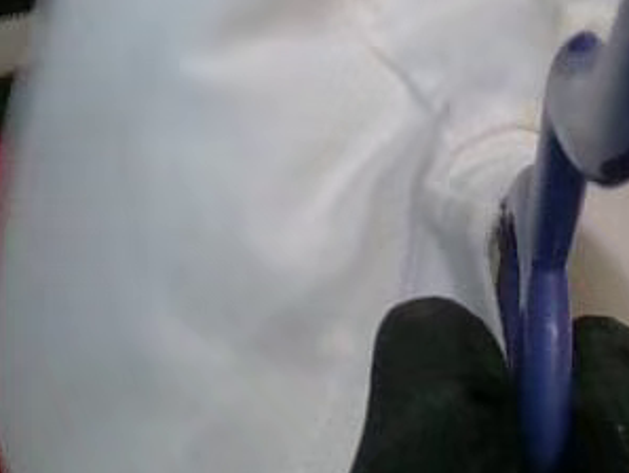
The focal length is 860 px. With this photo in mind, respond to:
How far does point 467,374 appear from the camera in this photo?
0.233 ft

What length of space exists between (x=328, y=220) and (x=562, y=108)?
9.1 centimetres

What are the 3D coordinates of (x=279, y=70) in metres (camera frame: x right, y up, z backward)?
(-0.006, 0.031, -0.166)

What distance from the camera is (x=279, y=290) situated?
0.482 feet

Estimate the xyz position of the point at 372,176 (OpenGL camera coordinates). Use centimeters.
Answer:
(1.0, 1.0, -14.7)

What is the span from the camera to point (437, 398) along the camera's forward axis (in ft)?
0.218

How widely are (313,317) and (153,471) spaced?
44mm

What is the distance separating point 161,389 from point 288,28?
74 millimetres

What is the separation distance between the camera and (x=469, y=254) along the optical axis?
3.82 inches

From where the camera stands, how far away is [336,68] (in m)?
0.161

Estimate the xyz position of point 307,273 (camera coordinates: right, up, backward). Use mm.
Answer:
(-1, -6, -146)

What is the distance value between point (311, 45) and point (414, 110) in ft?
0.104

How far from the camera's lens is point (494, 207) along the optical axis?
0.098 m

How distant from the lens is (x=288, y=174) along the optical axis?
15.6cm

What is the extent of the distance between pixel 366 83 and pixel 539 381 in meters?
0.092

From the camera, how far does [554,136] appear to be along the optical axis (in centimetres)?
6.4

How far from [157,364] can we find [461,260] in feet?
0.266

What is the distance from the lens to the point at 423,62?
147 mm
